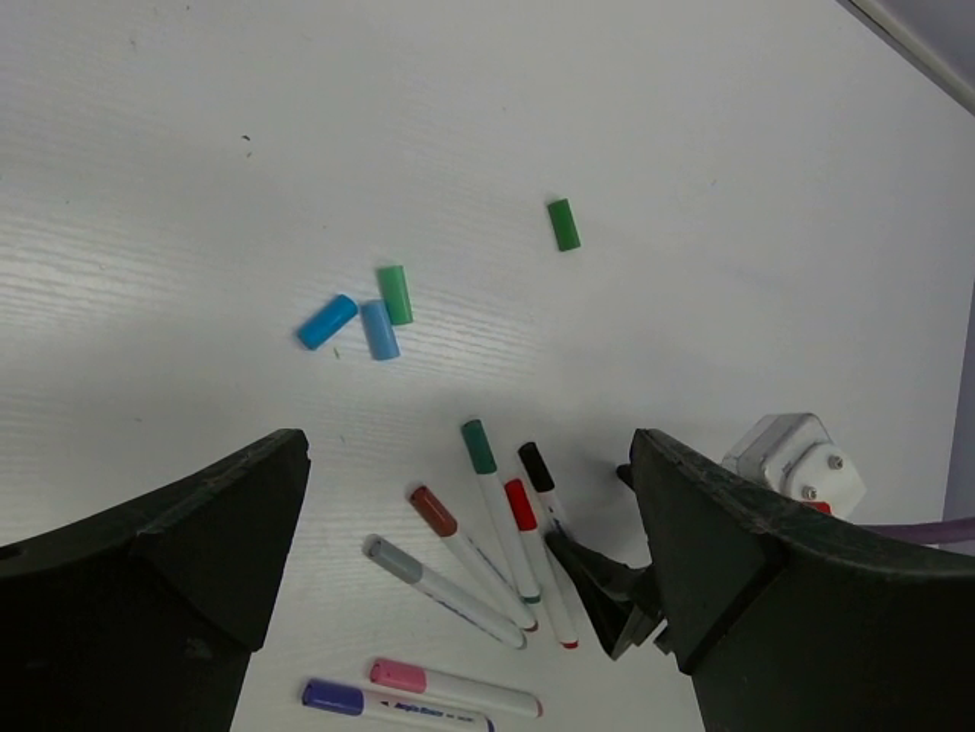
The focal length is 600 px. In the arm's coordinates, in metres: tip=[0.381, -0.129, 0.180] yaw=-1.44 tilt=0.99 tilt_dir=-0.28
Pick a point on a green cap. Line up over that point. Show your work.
Green cap: pixel (476, 441)
Going straight down, the gripper lands at: (305, 404)
Gap right in the image ≈ 0.093 m
Gap up in the image ≈ -0.025 m
Image right, in the arm's axes = (cos(yaw), sin(yaw)) = (cos(-1.44), sin(-1.44)) = (0.130, -0.991)
Image up, in the arm's axes = (-sin(yaw), cos(yaw)) = (0.991, 0.130)
Move = gap right × image right + gap up × image up = 0.093 × (0.130, -0.991) + (-0.025) × (0.991, 0.130) = (-0.013, -0.095) m
Goal = tip + move = (0.381, -0.129) + (-0.013, -0.095) = (0.368, -0.224) m
Distance to move = √((-0.013)² + (-0.095)²) = 0.096 m
Lined up to begin with (within 0.02 m)? 0.096 ≥ 0.02, so no
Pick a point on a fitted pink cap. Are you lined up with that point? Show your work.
Fitted pink cap: pixel (393, 674)
Going straight down, the gripper lands at: (305, 404)
Gap right in the image ≈ 0.045 m
Gap up in the image ≈ -0.148 m
Image right, in the arm's axes = (cos(yaw), sin(yaw)) = (cos(-1.44), sin(-1.44)) = (0.130, -0.991)
Image up, in the arm's axes = (-sin(yaw), cos(yaw)) = (0.991, 0.130)
Move = gap right × image right + gap up × image up = 0.045 × (0.130, -0.991) + (-0.148) × (0.991, 0.130) = (-0.141, -0.064) m
Goal = tip + move = (0.381, -0.129) + (-0.141, -0.064) = (0.240, -0.193) m
Distance to move = √((-0.141)² + (-0.064)²) = 0.155 m
Lined up (within 0.02 m)? 0.155 ≥ 0.02, so no
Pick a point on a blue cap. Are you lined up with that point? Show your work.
Blue cap: pixel (381, 336)
Going straight down, the gripper lands at: (305, 404)
Gap right in the image ≈ 0.037 m
Gap up in the image ≈ 0.033 m
Image right, in the arm's axes = (cos(yaw), sin(yaw)) = (cos(-1.44), sin(-1.44)) = (0.130, -0.991)
Image up, in the arm's axes = (-sin(yaw), cos(yaw)) = (0.991, 0.130)
Move = gap right × image right + gap up × image up = 0.037 × (0.130, -0.991) + 0.033 × (0.991, 0.130) = (0.038, -0.032) m
Goal = tip + move = (0.381, -0.129) + (0.038, -0.032) = (0.419, -0.161) m
Distance to move = √(0.038² + (-0.032)²) = 0.050 m
Lined up (within 0.02 m)? 0.050 ≥ 0.02, so no
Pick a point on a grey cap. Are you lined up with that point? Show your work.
Grey cap: pixel (381, 549)
Going straight down, the gripper lands at: (305, 404)
Gap right in the image ≈ 0.038 m
Gap up in the image ≈ -0.079 m
Image right, in the arm's axes = (cos(yaw), sin(yaw)) = (cos(-1.44), sin(-1.44)) = (0.130, -0.991)
Image up, in the arm's axes = (-sin(yaw), cos(yaw)) = (0.991, 0.130)
Move = gap right × image right + gap up × image up = 0.038 × (0.130, -0.991) + (-0.079) × (0.991, 0.130) = (-0.073, -0.048) m
Goal = tip + move = (0.381, -0.129) + (-0.073, -0.048) = (0.308, -0.177) m
Distance to move = √((-0.073)² + (-0.048)²) = 0.087 m
Lined up (within 0.02 m)? 0.087 ≥ 0.02, so no
